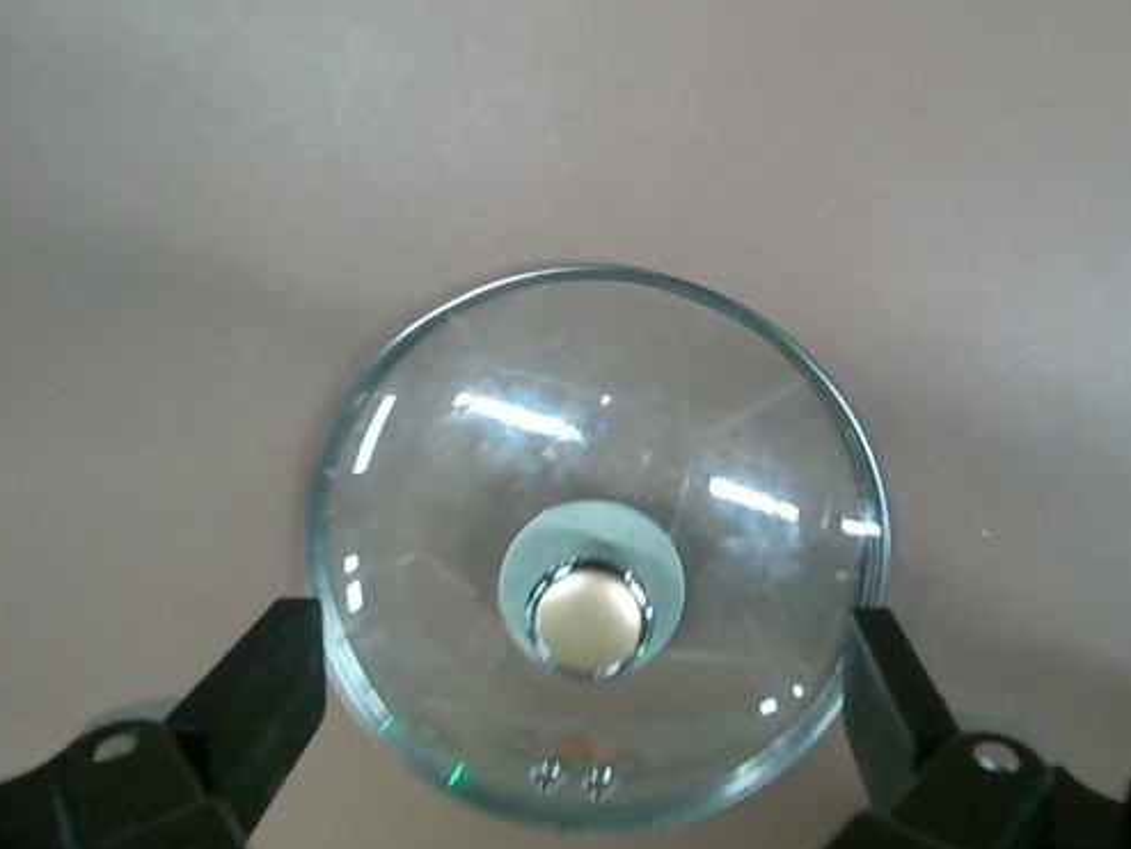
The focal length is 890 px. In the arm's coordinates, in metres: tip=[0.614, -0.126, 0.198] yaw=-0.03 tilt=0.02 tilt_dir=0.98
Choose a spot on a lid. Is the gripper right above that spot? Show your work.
Lid: at (589, 424)
Spot straight below the gripper: (612, 436)
Offset right in the picture ≈ -0.009 m
Offset up in the picture ≈ 0.005 m
Picture right, in the arm's axes = (cos(yaw), sin(yaw)) = (cos(-0.03), sin(-0.03)) = (1.000, -0.030)
Picture up, in the arm's axes = (-sin(yaw), cos(yaw)) = (0.030, 1.000)
Move = offset right * picture right + offset up * picture up = -0.009 * (1.000, -0.030) + 0.005 * (0.030, 1.000) = (-0.009, 0.005) m
Goal = tip + move = (0.614, -0.126) + (-0.009, 0.005) = (0.605, -0.121) m
Length of the move = sqrt((-0.009)^2 + 0.005^2) = 0.010 m
Lined up (within 0.02 m)? 0.010 < 0.02, so yes
